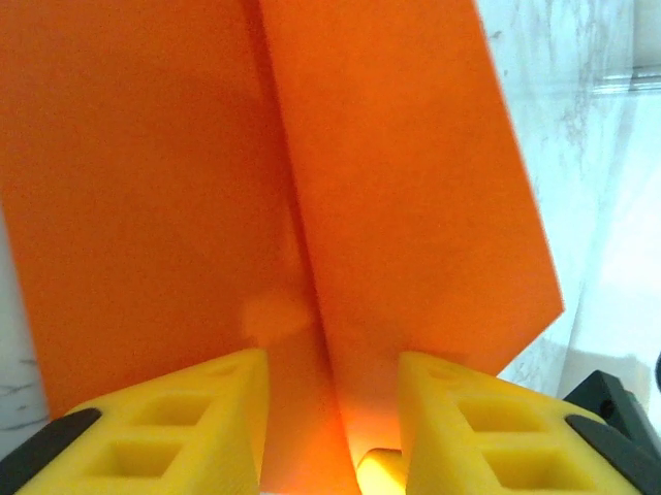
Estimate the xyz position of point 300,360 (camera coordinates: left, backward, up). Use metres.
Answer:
(0.008, -0.111, -0.031)

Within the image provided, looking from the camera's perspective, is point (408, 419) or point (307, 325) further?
point (307, 325)

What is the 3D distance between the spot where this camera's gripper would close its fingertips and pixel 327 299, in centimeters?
2.0

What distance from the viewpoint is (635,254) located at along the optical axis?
61.4cm

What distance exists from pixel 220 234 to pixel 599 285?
0.711 meters

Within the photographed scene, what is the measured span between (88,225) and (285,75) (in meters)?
0.050

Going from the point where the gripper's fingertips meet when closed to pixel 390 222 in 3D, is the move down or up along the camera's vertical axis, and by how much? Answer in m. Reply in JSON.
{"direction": "up", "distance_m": 0.035}

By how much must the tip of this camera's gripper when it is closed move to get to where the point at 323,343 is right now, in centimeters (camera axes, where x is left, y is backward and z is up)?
(0.3, -2.3, 0.1)

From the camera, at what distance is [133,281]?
7.0 cm

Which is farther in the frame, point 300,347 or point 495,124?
point 300,347

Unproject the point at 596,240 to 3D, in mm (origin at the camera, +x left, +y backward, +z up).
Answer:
(-425, -636, 8)

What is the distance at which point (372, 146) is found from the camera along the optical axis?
81mm

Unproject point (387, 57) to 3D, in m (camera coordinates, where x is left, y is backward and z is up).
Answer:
(-0.010, -0.072, 0.034)

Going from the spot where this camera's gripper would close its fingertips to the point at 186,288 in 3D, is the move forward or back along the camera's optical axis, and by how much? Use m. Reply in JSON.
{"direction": "back", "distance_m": 0.017}

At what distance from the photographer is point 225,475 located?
0.063m

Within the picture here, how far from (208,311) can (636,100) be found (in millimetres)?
820

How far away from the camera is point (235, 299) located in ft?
0.294

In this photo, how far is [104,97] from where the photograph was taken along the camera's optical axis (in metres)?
0.063

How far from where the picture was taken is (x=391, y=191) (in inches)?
3.23

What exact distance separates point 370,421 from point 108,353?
80 millimetres

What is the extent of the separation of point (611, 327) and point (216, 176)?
0.710 metres

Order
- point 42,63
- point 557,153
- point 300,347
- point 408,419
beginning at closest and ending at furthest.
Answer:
point 42,63
point 408,419
point 300,347
point 557,153

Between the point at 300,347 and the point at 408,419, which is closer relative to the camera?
the point at 408,419

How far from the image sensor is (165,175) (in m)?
0.073

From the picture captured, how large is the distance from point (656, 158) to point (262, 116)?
2.495 ft

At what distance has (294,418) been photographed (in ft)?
0.369

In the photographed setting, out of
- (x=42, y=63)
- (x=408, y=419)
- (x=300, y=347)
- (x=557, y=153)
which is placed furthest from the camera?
(x=557, y=153)
